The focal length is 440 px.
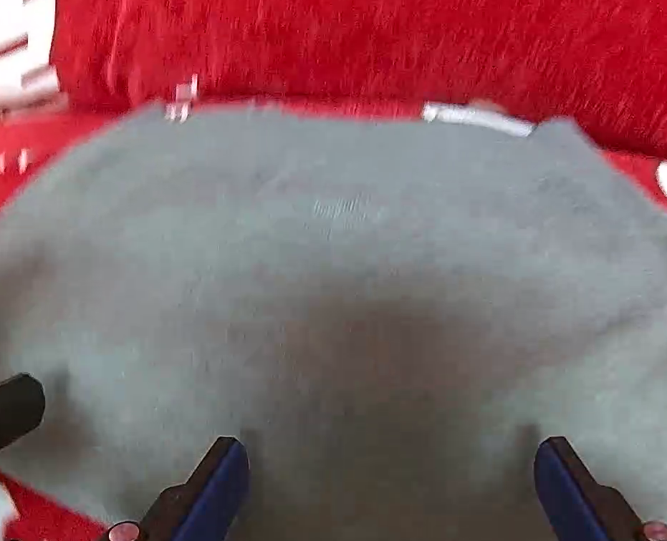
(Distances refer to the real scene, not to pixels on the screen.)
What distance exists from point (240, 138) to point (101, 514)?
24.4 centimetres

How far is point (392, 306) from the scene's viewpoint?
167 mm

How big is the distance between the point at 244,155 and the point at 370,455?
0.208 m

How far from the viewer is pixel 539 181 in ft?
0.773

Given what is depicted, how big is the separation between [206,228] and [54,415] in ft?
0.370

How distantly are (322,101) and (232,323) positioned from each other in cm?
22.9

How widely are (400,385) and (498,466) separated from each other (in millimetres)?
43

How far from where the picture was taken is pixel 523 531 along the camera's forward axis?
0.359 ft

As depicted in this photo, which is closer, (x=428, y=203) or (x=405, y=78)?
(x=428, y=203)

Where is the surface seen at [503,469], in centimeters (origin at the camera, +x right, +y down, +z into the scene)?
(5.3, 6.2, 12.2)

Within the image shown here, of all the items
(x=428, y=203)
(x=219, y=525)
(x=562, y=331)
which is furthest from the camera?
(x=428, y=203)

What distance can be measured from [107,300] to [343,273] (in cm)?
10.8

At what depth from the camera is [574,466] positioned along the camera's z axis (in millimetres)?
86

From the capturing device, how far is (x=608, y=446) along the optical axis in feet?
0.391

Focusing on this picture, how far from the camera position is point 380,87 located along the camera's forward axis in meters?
0.316

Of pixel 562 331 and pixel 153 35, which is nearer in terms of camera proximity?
pixel 562 331

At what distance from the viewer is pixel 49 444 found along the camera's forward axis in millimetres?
141

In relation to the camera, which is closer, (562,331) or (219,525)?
(219,525)

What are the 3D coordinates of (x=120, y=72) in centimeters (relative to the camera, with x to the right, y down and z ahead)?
(-21.1, -19.8, 36.9)

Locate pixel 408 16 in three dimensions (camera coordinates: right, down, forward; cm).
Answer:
(4.4, -17.5, 26.4)

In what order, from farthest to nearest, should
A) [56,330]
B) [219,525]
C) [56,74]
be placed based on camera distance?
[56,74] > [56,330] > [219,525]

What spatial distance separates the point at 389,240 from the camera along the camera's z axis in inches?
7.74

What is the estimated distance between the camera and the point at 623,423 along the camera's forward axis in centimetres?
12.3
